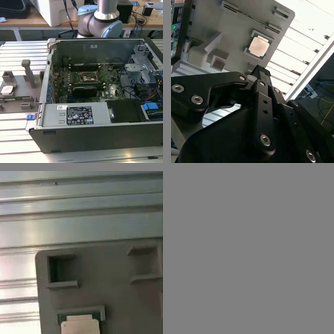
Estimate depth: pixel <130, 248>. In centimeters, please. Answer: Approximately 34.5 centimeters
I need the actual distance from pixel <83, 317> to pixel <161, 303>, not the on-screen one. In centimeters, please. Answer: Approximately 9.3 centimeters
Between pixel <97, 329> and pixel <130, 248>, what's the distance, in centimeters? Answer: Approximately 9.6 centimeters
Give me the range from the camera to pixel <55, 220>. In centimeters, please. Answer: Approximately 38.8 centimeters
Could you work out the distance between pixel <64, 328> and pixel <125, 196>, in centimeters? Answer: Approximately 17.4 centimeters
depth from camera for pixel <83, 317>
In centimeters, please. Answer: Approximately 34.8 centimeters
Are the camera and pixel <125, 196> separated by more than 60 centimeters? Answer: Nope
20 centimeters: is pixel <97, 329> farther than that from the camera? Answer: Yep
